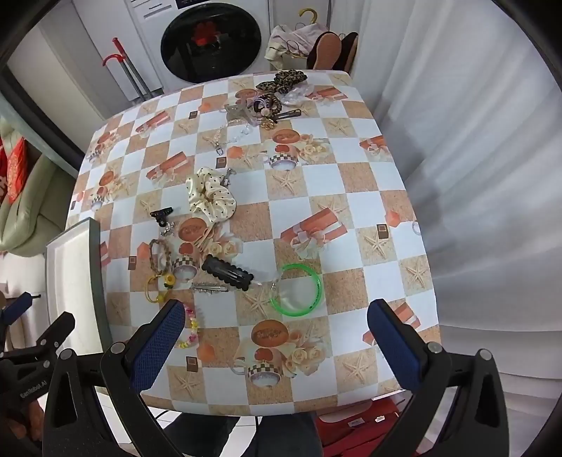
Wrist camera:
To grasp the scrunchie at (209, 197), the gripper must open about 6 cm.
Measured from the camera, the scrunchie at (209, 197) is 33 cm away.
